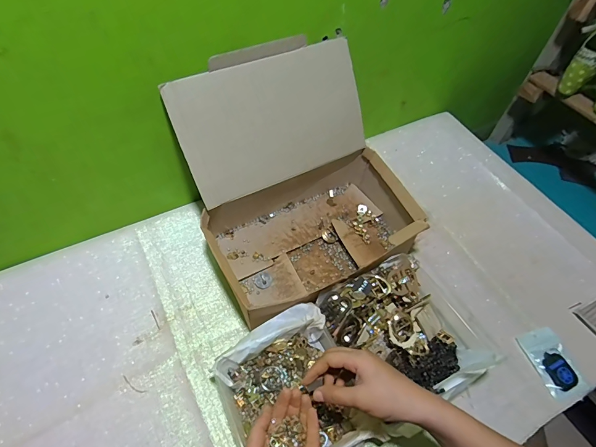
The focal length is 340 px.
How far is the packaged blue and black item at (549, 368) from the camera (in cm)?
54.0
